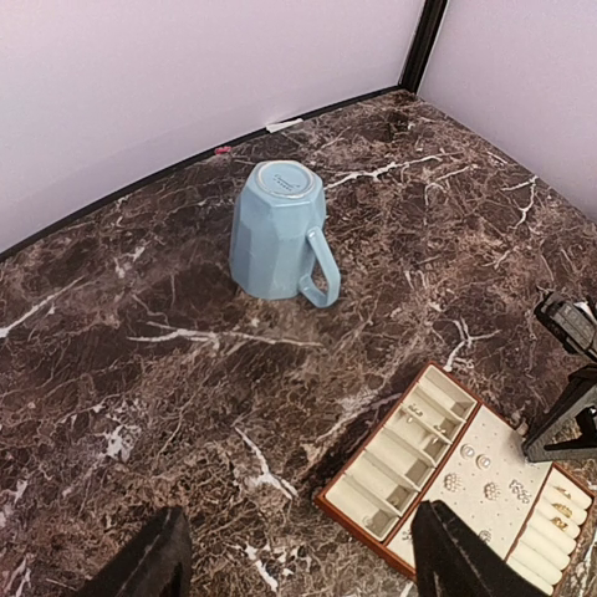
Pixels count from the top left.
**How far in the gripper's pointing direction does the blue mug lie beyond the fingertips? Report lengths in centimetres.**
Approximately 25.7 centimetres.

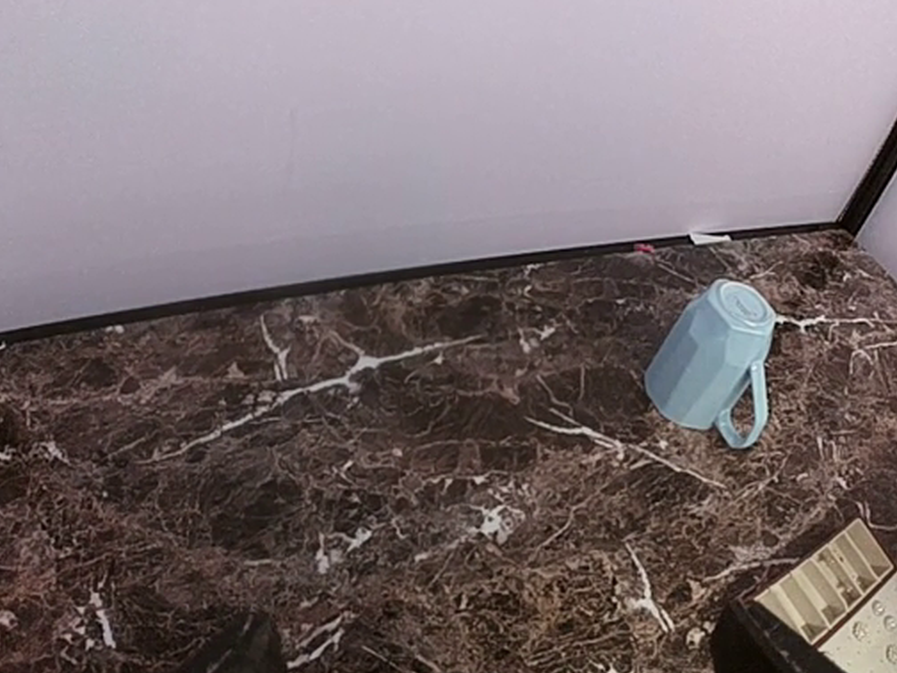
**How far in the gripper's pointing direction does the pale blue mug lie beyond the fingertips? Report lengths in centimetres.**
Approximately 33.2 centimetres.

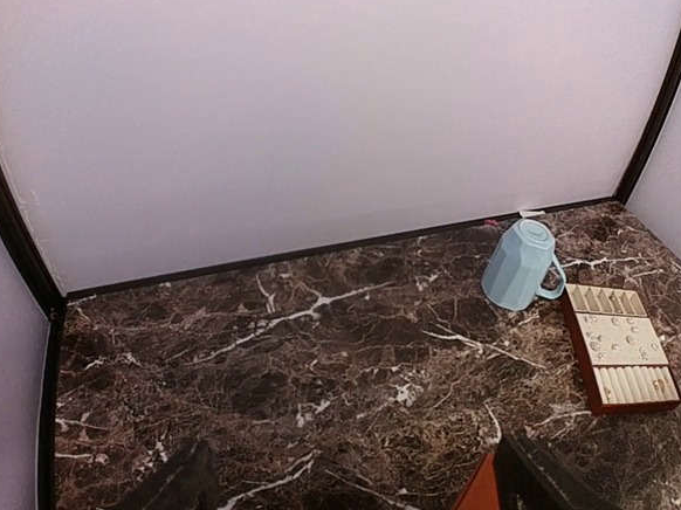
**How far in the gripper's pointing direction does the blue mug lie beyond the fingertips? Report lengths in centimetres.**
Approximately 36.6 centimetres.

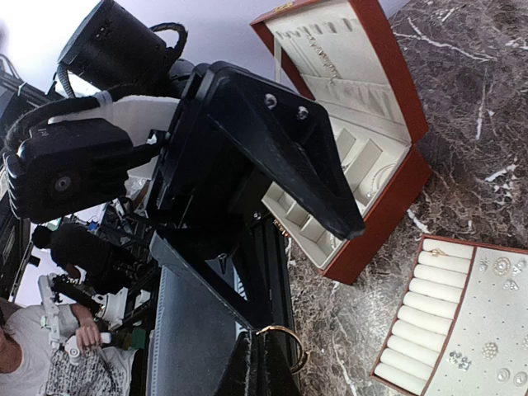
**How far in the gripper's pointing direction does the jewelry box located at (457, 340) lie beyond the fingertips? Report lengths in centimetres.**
Approximately 4.8 centimetres.

